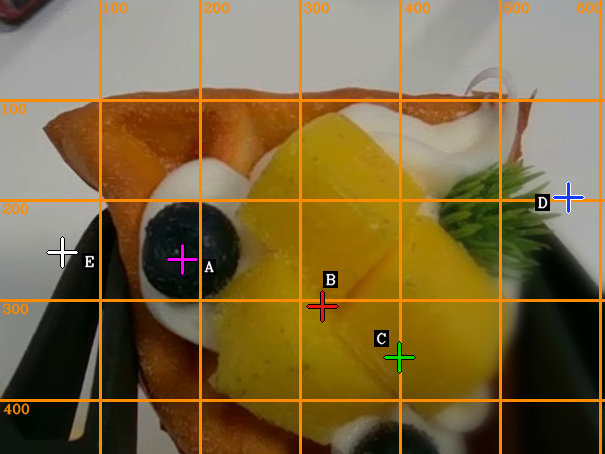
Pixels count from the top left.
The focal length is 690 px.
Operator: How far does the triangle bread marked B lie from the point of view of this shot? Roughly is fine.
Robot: approx. 9 cm
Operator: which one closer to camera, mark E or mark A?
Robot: mark A
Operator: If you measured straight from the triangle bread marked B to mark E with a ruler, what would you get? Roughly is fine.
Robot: approx. 16 cm
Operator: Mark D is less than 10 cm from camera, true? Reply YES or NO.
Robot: NO
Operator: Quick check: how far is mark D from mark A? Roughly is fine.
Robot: approx. 18 cm
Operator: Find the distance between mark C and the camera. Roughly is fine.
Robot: approx. 9 cm
